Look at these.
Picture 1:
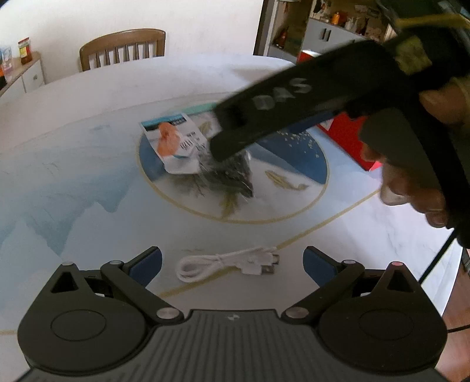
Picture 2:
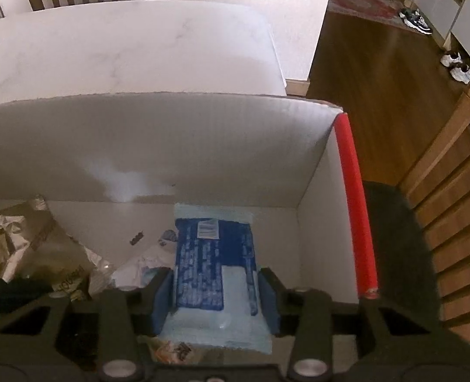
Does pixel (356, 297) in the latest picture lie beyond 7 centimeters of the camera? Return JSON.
{"value": true}

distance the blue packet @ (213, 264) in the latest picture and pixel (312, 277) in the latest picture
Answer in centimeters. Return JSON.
{"value_cm": 7.5}

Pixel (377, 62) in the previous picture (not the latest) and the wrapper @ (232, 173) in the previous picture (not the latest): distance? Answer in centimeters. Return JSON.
{"value_cm": 15.8}

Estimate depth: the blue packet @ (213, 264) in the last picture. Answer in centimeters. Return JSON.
{"value_cm": 14.9}

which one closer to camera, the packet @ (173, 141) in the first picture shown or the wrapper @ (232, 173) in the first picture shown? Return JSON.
{"value": "wrapper"}

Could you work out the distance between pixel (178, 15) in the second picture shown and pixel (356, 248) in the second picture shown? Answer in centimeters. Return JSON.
{"value_cm": 39.5}

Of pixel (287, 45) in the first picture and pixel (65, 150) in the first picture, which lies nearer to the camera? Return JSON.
{"value": "pixel (65, 150) in the first picture"}

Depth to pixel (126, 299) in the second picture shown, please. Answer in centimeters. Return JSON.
{"value_cm": 9.1}

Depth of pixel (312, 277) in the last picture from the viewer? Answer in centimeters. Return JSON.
{"value_cm": 19.1}

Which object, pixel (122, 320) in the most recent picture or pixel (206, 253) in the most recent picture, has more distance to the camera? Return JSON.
{"value": "pixel (206, 253) in the most recent picture"}

